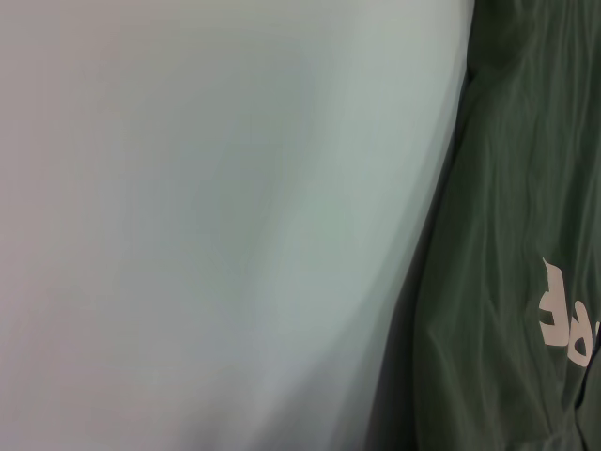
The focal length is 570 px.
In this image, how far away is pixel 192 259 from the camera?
137 mm

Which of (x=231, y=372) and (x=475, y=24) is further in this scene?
(x=475, y=24)

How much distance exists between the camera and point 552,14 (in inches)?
14.35

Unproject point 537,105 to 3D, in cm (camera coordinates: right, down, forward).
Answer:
(13.8, -7.0, 32.8)

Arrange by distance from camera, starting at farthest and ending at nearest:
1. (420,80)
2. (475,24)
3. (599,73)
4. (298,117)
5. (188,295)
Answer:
(599,73), (475,24), (420,80), (298,117), (188,295)

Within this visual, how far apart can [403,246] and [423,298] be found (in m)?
0.026

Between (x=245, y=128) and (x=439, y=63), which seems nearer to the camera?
(x=245, y=128)

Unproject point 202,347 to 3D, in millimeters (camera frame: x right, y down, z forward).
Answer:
(-22, 29, 140)

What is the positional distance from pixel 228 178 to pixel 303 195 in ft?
0.105

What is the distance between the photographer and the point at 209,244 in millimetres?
141

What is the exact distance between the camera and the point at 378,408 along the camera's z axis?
0.693 ft

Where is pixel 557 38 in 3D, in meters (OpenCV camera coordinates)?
(0.168, -0.122, 0.369)

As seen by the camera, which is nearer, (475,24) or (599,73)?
(475,24)

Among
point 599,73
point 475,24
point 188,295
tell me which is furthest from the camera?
point 599,73

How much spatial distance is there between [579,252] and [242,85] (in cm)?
30.6

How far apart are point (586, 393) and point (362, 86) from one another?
0.328 m

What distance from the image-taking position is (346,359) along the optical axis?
192mm

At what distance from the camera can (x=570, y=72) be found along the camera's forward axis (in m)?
0.371

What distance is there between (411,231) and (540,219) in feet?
0.472

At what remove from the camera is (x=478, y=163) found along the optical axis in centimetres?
25.9

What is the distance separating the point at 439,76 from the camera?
24.1cm

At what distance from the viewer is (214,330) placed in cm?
14.3

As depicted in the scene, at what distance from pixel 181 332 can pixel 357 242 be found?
0.080 metres
